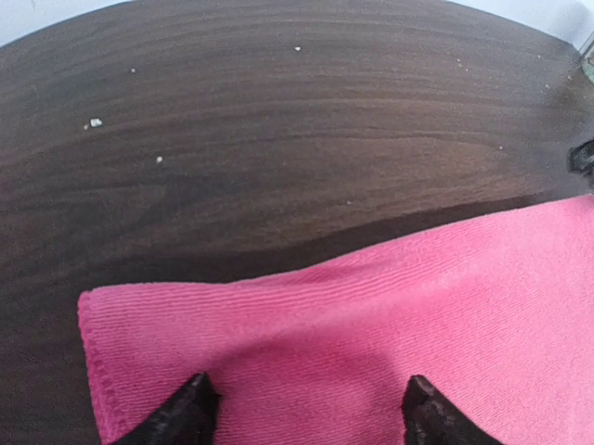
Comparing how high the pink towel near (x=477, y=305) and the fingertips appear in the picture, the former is higher.
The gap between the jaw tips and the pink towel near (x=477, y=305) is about 77 mm.
